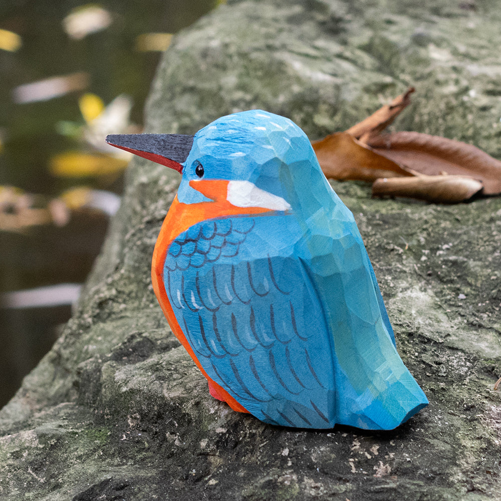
### Exceeds 130 millimeters in width: the kingfisher figurine at x=274, y=280?
No

